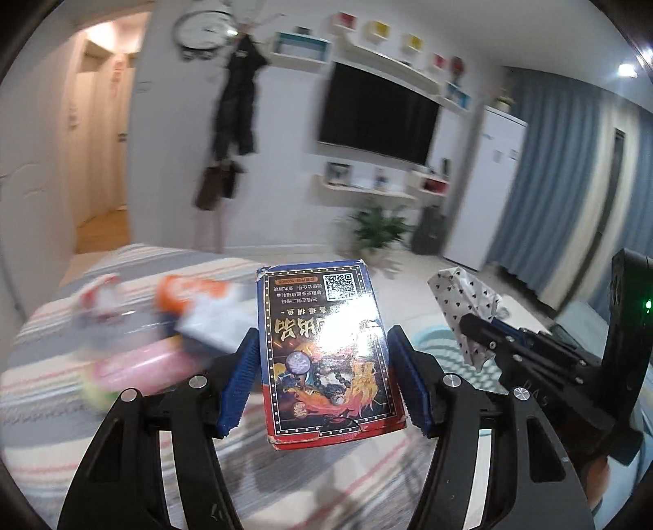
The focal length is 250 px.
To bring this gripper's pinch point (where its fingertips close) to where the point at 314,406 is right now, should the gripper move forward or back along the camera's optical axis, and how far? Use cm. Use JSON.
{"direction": "back", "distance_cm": 3.6}

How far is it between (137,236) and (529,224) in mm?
3629

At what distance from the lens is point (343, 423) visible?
0.090m

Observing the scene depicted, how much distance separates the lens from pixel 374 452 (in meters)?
0.209

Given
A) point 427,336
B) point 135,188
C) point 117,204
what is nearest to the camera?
point 427,336

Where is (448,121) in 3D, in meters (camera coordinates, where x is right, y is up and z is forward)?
(1.215, 1.470, 1.961)

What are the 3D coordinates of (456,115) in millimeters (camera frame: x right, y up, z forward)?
(1327, 1576, 1951)

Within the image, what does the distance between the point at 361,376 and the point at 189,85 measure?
1.816 m

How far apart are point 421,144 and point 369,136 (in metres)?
0.561

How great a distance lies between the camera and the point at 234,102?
0.972 metres

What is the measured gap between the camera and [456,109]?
191.0 centimetres

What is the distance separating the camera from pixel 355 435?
8.7cm

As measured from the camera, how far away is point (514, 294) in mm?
2153

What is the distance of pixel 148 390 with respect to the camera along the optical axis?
0.598 feet

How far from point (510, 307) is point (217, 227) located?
1.852m

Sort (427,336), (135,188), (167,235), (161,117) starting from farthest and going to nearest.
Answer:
1. (167,235)
2. (135,188)
3. (161,117)
4. (427,336)

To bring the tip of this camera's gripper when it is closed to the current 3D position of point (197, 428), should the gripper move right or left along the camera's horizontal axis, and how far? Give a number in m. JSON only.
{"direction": "left", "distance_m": 0.036}

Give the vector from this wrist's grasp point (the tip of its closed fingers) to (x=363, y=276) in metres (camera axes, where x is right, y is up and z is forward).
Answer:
(0.020, 0.031, 0.005)

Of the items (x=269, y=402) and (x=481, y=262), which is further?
(x=481, y=262)

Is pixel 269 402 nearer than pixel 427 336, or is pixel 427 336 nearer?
pixel 269 402

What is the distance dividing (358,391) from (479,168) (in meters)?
2.635

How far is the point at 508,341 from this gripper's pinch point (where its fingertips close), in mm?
124

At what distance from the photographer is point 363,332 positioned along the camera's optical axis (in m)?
0.115

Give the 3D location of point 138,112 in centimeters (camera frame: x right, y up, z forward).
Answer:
(-122.5, 102.6, 104.4)

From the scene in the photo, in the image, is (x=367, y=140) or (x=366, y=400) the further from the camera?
(x=367, y=140)

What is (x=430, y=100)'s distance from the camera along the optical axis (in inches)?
67.08

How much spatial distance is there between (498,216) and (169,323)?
8.945 ft
